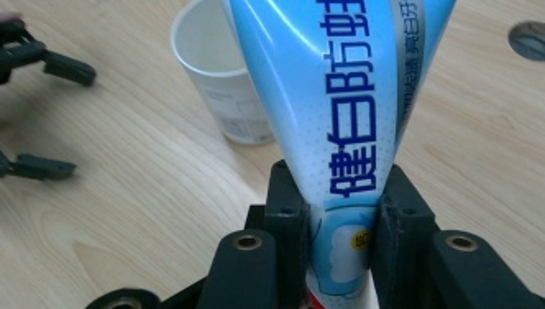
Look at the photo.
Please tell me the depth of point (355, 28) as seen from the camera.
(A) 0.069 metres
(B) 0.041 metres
(A) 0.069 metres
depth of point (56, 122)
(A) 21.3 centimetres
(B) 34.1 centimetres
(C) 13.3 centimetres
(B) 34.1 centimetres
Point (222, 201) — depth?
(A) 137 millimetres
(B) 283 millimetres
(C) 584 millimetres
(B) 283 millimetres
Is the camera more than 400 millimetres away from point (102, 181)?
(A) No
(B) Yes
(A) No
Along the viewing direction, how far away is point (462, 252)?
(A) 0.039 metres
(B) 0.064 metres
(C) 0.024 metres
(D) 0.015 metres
(B) 0.064 metres
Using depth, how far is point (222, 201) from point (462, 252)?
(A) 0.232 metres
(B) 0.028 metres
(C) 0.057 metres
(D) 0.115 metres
(A) 0.232 metres
